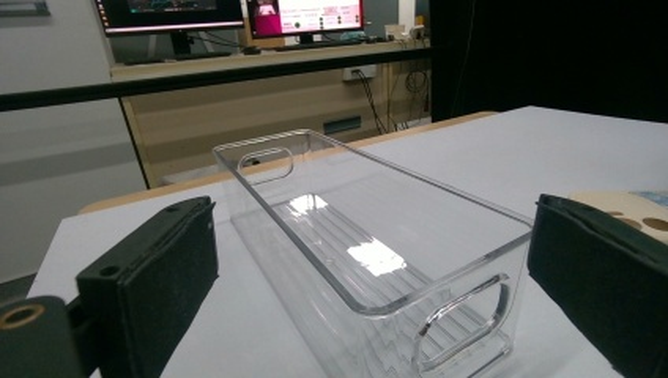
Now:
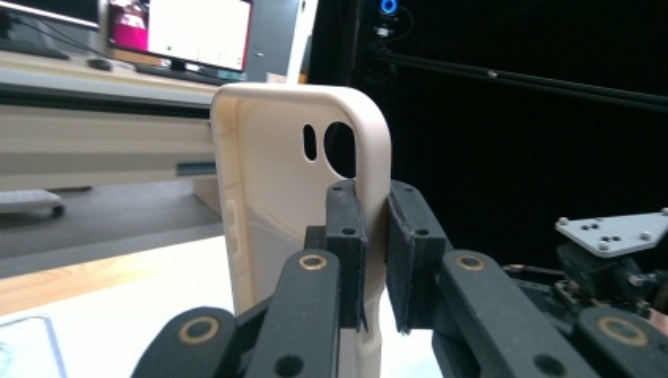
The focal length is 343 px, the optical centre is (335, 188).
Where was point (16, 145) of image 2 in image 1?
[212, 128]
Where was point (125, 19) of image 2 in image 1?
[260, 11]
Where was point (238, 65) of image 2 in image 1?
[357, 23]
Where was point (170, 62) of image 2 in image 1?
[299, 38]
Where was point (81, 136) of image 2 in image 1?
[250, 112]
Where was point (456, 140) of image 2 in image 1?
[628, 17]
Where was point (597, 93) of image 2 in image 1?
out of view
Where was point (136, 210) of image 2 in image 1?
hidden
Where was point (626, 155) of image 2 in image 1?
out of view
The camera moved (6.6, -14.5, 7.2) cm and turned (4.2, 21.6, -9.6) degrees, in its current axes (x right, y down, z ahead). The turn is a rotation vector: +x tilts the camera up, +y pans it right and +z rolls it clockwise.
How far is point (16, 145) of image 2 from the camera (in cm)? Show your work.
Same point in image 1: (212, 128)
Lens distortion: small
Without the rotation = (212, 128) rotated by (-4.2, -21.6, 9.6) degrees = (51, 106)
Shift in y = 106 - 145 = -39 px
Pixels from centre = 106 - 188 = -82 px
Depth = (focal length * move down - pixels from centre * move ahead) / shift = (343 * (-14.5) - (-82) * 7.2) / (-39) = (-4973.5 - (-590.4)) / (-39) = -4383.1 / (-39) = 112.4 cm
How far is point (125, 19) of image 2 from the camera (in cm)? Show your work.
Same point in image 1: (260, 11)
Lens distortion: small
Without the rotation = (260, 11) rotated by (-4.2, -21.6, 9.6) degrees = (146, -5)
Shift in y = -5 - 19 = -24 px
Pixels from centre = -5 - 188 = -193 px
Depth = (focal length * move down - pixels from centre * move ahead) / shift = (343 * (-14.5) - (-193) * 7.2) / (-24) = (-4973.5 - (-1389.6)) / (-24) = -3583.9 / (-24) = 149.3 cm
